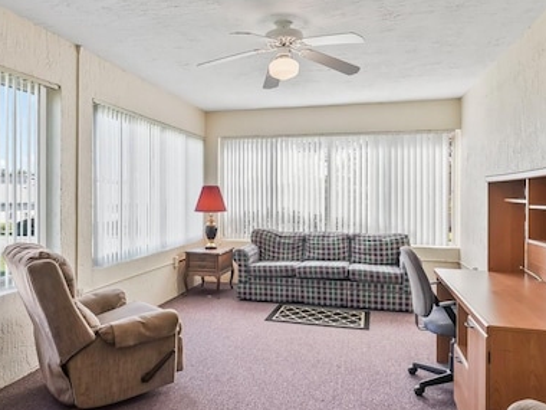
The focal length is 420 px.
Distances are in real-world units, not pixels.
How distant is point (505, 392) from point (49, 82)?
3.42 meters

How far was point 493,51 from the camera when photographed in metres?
3.51

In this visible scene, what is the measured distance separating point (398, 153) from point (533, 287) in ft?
10.5

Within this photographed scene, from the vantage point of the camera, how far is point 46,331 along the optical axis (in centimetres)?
236

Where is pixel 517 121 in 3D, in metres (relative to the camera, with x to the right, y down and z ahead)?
(1.88, -0.65, 3.28)

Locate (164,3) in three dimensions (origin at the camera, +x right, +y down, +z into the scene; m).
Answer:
(-0.69, -1.28, 2.57)

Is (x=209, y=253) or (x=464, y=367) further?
(x=209, y=253)

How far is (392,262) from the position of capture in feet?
17.0

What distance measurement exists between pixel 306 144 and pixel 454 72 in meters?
2.19

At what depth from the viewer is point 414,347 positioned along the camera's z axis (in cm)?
367

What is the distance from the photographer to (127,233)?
4.21 m

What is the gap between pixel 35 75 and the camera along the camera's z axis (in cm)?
295

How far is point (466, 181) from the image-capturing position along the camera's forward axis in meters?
4.98

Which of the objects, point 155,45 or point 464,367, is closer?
point 464,367

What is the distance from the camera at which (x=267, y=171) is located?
5.98 meters

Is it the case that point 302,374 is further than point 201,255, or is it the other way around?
point 201,255

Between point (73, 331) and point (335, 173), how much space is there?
4.12 metres

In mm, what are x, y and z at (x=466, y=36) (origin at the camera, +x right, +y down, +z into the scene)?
(1464, -1286, 3196)

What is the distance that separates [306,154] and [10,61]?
12.6 feet

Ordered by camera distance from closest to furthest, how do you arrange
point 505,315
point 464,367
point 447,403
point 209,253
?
point 505,315 < point 464,367 < point 447,403 < point 209,253

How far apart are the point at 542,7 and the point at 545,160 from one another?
3.18 ft

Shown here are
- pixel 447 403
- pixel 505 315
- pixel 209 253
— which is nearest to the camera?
pixel 505 315

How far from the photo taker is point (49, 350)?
2.47 m
